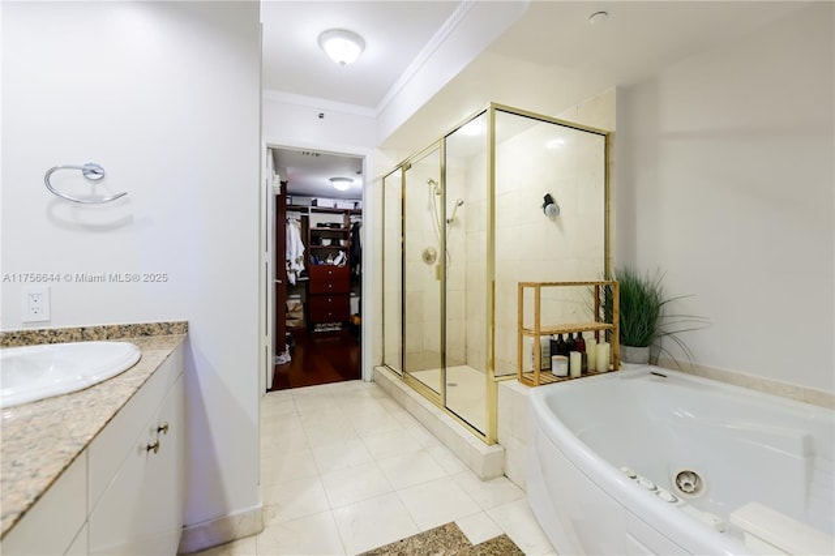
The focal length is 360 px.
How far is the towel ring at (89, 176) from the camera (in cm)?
126.9
